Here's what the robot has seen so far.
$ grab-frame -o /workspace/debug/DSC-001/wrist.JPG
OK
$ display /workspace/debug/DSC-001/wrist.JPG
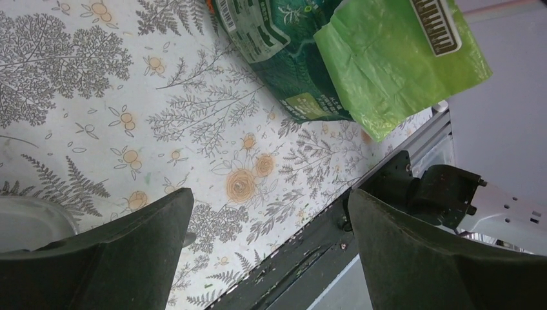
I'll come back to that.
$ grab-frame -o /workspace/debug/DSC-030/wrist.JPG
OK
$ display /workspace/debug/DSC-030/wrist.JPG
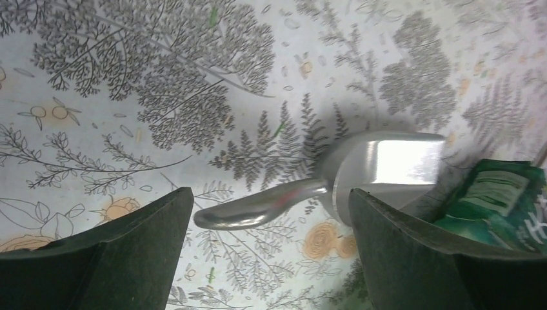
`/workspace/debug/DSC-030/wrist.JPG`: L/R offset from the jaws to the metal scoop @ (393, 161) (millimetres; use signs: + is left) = -104
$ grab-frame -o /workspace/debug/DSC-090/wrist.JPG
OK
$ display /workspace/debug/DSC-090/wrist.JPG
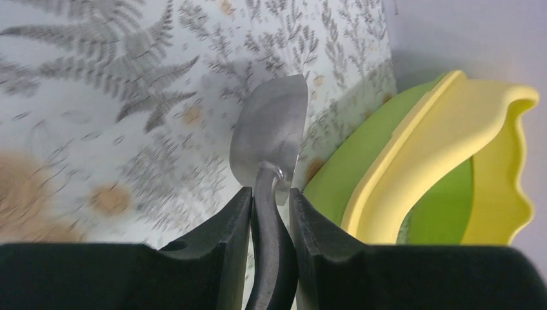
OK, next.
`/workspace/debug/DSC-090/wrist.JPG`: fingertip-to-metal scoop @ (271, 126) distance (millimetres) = 38
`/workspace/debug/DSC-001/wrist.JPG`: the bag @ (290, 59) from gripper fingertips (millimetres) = 156
